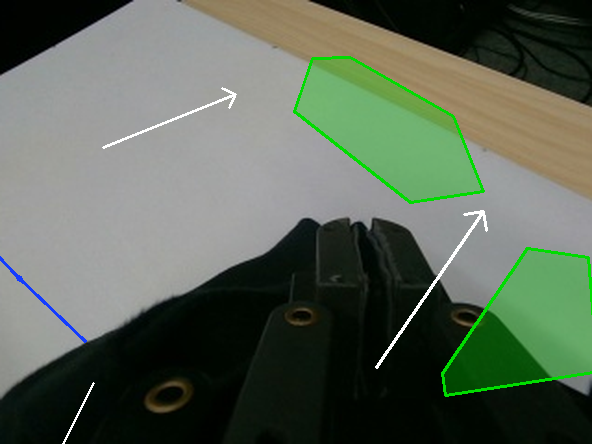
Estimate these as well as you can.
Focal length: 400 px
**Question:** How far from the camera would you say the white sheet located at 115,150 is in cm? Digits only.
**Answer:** 30.6

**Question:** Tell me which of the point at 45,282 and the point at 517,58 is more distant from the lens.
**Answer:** point at 517,58

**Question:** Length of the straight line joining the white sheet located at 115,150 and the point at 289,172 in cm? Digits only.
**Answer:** 13.9

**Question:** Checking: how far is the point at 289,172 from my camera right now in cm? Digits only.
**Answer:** 26.0

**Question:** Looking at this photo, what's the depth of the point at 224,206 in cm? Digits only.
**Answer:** 25.5

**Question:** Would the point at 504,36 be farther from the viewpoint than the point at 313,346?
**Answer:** yes

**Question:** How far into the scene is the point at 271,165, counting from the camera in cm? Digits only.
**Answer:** 26.8

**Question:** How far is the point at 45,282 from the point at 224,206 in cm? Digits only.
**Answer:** 11.5

